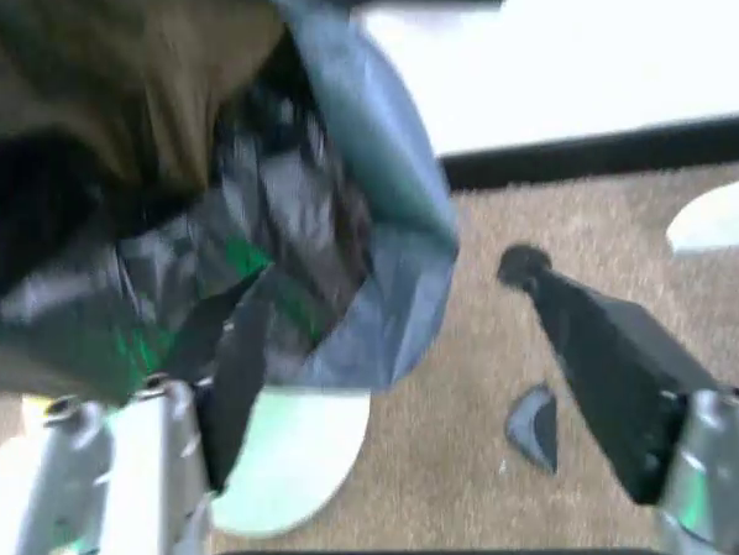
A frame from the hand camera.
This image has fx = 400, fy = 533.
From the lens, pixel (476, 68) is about 18.7 inches away.
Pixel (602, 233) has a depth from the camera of 20.0 inches.
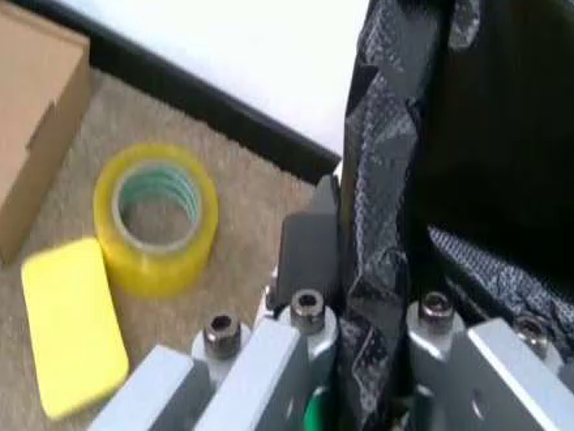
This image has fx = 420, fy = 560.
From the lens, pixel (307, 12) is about 16.6 inches away.
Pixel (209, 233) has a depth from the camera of 17.6 inches.
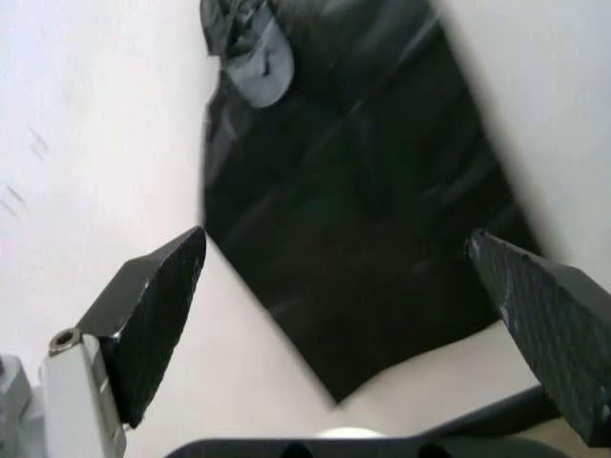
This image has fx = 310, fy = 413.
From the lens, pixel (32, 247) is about 19.4 inches away.
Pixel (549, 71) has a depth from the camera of 11.2 inches.
